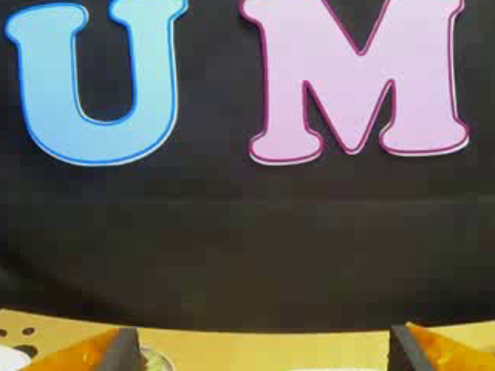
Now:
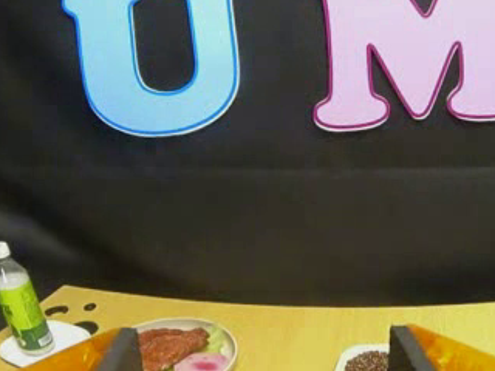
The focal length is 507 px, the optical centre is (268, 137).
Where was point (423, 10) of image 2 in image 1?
[358, 48]
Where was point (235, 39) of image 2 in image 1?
[175, 72]
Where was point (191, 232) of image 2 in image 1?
[126, 259]
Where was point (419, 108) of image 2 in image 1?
[352, 144]
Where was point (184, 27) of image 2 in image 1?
[125, 58]
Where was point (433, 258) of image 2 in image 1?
[364, 286]
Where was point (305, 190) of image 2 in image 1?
[238, 220]
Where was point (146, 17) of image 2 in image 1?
[87, 47]
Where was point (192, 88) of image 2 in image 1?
[130, 119]
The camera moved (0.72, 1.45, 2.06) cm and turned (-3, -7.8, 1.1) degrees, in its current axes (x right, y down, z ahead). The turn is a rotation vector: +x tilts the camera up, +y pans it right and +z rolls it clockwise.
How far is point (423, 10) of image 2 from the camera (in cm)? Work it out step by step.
Same point in image 1: (358, 48)
Lens distortion: too large to triangulate
Depth: about 72.1 cm
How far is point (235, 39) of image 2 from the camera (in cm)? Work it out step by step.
Same point in image 1: (175, 72)
Lens distortion: too large to triangulate
Depth: about 78.3 cm
